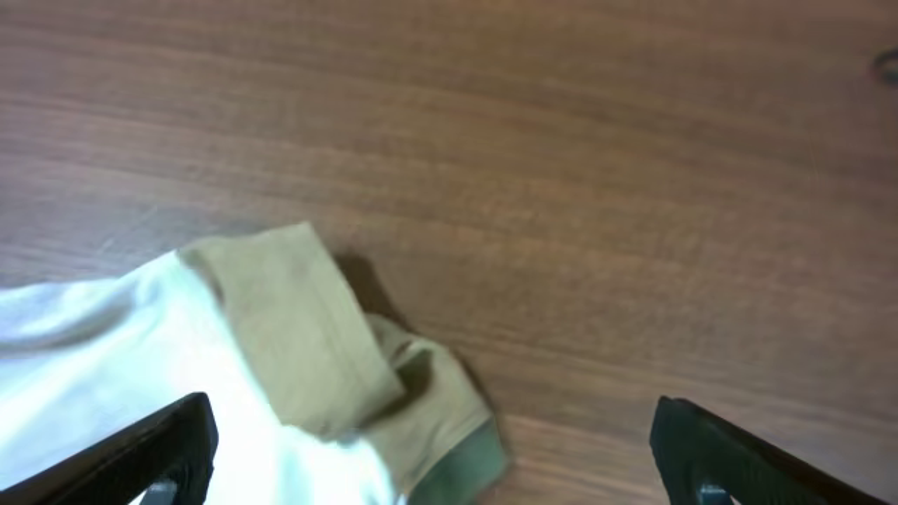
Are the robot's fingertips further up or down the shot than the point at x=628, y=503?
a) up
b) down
a
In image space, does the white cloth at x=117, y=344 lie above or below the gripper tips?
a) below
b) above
b
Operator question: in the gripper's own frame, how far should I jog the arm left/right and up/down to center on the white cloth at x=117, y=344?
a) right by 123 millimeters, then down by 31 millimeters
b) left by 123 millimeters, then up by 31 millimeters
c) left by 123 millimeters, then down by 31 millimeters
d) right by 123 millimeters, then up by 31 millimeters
c
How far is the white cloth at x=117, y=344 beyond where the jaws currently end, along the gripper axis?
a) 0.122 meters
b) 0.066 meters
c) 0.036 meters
b
